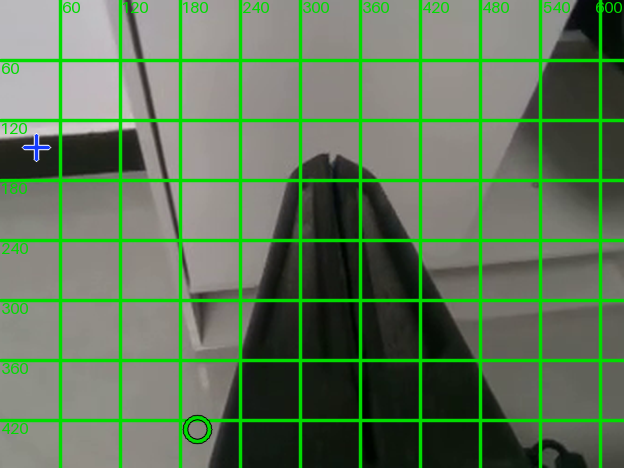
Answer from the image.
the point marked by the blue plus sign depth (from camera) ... 0.665 metres
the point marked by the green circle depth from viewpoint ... 0.587 metres
